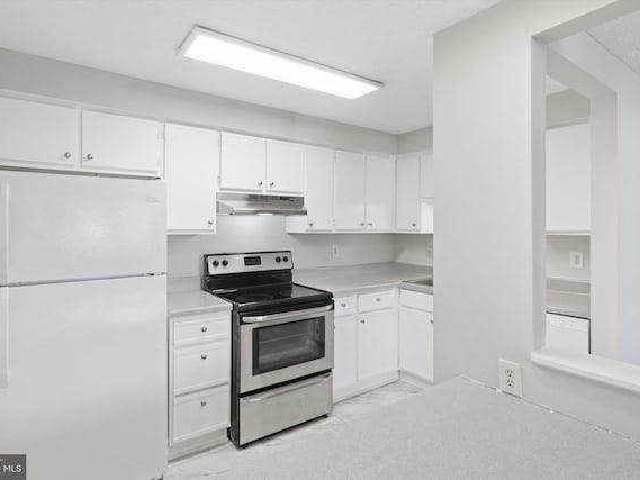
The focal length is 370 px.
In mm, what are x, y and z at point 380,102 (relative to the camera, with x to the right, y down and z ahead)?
(469, -1069, 2904)

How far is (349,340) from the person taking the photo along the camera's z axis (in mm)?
3080

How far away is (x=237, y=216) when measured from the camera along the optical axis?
3117mm

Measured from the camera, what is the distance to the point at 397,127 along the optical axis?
365cm

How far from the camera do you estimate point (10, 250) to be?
64.4 inches

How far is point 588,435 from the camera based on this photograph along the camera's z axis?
3.53 feet

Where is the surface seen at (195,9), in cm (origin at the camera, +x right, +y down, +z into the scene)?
(-55, -101, 161)

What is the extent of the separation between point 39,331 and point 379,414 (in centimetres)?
161

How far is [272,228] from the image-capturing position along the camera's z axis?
3327 millimetres

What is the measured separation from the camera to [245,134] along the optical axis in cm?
286

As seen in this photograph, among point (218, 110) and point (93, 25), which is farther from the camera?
point (218, 110)

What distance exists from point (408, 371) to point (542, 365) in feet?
7.12

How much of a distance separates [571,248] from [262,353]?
2490mm

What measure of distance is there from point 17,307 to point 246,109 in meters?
1.95

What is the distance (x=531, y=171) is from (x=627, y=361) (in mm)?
1389

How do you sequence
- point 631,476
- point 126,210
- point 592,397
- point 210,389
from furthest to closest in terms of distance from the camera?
point 210,389 > point 126,210 > point 592,397 > point 631,476

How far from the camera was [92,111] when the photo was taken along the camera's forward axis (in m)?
2.20

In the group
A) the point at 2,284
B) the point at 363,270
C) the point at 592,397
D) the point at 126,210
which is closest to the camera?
the point at 592,397

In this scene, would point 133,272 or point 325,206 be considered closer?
point 133,272

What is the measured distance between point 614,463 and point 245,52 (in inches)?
84.5

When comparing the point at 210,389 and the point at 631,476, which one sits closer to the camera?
the point at 631,476

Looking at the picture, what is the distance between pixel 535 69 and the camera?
1.39 metres

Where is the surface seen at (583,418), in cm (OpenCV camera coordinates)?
(84, 57, 122)
